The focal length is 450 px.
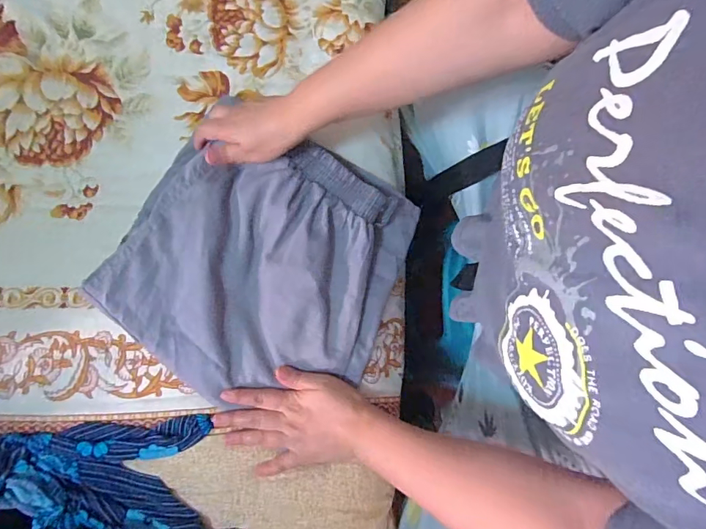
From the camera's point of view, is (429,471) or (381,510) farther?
(381,510)

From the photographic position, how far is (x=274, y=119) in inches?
16.94

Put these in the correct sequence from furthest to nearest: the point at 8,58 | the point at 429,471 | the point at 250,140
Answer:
the point at 8,58 > the point at 250,140 > the point at 429,471

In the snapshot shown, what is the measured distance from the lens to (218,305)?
462 millimetres

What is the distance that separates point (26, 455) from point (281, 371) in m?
0.28

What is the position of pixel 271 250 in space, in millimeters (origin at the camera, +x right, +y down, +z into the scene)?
(-87, -14, 468)

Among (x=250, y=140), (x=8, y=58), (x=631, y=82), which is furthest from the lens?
(x=8, y=58)

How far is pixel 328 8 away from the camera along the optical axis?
0.56 meters

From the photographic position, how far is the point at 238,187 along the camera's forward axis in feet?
1.56

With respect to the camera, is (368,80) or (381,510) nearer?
(368,80)

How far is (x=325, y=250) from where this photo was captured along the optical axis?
1.554 ft

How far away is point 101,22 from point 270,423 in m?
0.54

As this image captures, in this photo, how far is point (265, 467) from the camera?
0.47 m

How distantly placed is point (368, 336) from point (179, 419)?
0.22 metres

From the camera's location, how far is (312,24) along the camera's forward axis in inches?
21.96

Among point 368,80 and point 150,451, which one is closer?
point 368,80

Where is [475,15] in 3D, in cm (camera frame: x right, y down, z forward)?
(8.8, -18.2, 33.1)

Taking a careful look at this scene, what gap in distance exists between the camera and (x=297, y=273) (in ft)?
1.53

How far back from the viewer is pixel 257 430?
0.47m

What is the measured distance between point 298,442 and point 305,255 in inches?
7.66

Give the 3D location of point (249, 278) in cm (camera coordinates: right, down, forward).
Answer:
(-11.0, 1.5, 46.5)

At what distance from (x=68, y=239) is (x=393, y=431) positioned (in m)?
0.43

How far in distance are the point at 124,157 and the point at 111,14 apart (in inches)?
7.74
